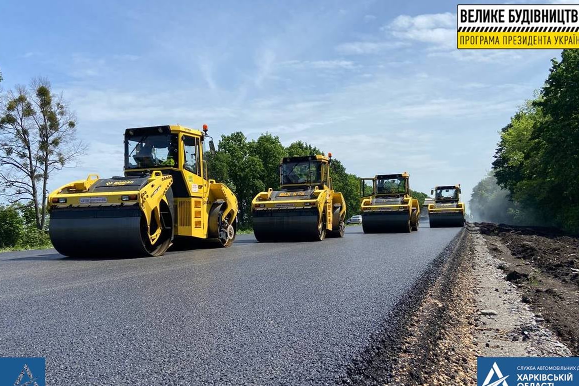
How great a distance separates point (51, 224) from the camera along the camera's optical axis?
8.98 meters

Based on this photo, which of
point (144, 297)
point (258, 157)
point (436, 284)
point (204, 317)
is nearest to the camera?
point (204, 317)

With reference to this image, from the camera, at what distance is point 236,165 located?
50.7 meters

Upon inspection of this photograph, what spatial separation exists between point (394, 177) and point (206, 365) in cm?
1962

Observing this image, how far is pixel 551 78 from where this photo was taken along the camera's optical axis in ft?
84.5

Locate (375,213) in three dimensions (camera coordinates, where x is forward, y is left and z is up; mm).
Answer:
(19616, -3544, -849)

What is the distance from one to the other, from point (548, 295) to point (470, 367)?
3408 mm

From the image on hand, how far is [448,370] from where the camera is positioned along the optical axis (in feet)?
10.4

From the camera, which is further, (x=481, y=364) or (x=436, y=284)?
(x=436, y=284)

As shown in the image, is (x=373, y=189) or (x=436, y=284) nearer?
(x=436, y=284)

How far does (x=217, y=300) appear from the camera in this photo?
4.75 m

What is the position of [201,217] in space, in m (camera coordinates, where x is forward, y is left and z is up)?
(11.31, 2.12, -0.59)

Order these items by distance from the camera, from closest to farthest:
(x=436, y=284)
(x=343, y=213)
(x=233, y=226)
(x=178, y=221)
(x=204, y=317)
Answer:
(x=204, y=317) < (x=436, y=284) < (x=178, y=221) < (x=233, y=226) < (x=343, y=213)

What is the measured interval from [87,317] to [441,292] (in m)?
3.99

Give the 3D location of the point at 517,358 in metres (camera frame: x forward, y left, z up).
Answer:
(3.22, -1.54, -1.12)

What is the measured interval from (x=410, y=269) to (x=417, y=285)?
4.74 ft

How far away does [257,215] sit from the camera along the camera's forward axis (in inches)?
567

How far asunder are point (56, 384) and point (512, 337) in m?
3.57

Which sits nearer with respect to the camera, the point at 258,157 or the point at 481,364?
the point at 481,364

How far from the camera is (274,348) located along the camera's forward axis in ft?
10.4

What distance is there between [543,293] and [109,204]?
7234mm

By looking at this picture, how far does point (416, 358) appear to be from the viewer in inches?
126

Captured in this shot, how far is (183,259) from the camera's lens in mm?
8850
